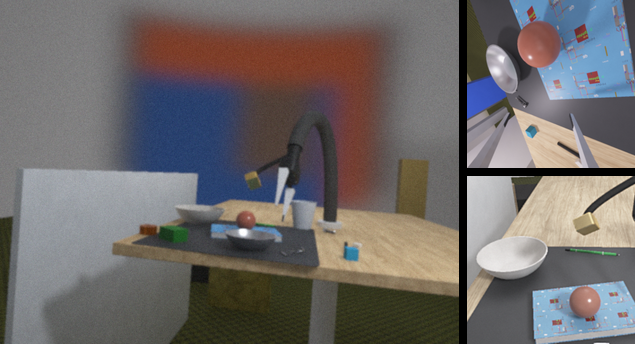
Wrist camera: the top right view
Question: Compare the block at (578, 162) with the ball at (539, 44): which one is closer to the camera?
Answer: the ball

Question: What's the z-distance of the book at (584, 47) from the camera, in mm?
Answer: 117 mm

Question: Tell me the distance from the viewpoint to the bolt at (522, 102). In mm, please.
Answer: 272 mm

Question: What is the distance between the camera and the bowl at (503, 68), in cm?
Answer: 25.4 cm

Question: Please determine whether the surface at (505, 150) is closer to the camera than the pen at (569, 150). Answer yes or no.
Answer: no

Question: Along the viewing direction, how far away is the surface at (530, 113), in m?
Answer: 0.285 m

